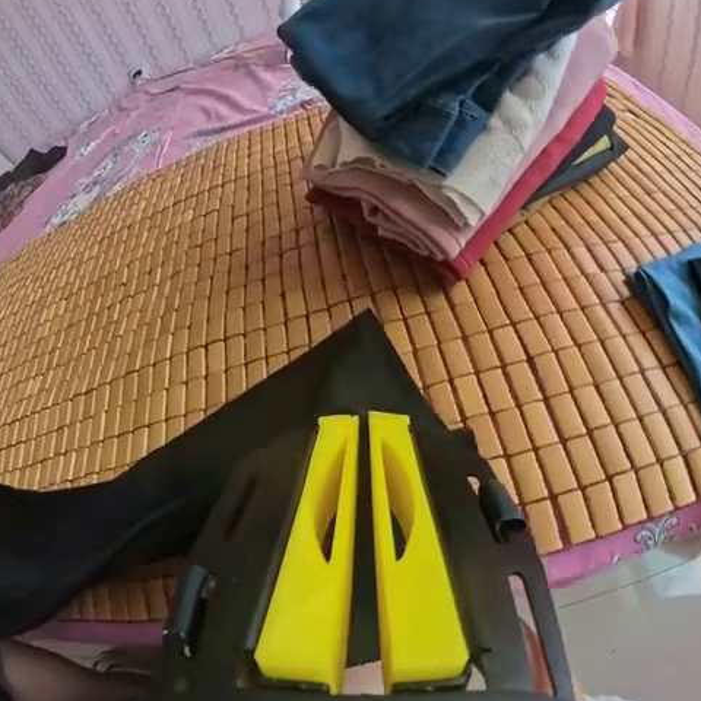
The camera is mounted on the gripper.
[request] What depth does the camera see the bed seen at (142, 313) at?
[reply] Around 21.9 inches.
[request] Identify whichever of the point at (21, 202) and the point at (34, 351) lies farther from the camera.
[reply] The point at (21, 202) is further away.
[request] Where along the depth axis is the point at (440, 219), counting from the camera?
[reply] Close to 14.0 inches.
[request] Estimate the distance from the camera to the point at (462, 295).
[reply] The depth is 16.6 inches.
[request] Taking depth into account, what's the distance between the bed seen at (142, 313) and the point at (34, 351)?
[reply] The distance is about 10.4 inches.
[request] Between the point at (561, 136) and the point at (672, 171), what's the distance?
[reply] About 10.5 inches apart.
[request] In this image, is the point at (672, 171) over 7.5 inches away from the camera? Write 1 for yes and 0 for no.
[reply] 1
